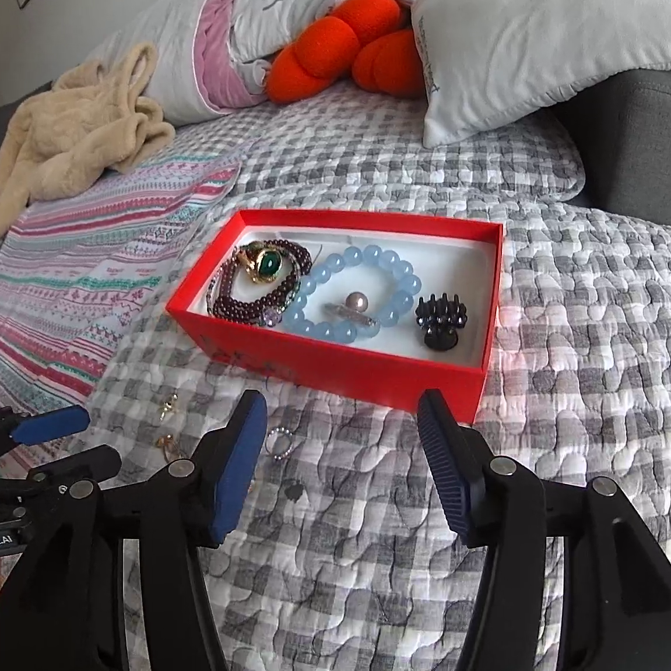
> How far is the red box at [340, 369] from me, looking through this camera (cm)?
17.0
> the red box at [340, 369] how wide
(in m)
0.107
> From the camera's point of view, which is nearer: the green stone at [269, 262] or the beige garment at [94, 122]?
green stone
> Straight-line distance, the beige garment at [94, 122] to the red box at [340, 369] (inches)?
37.0
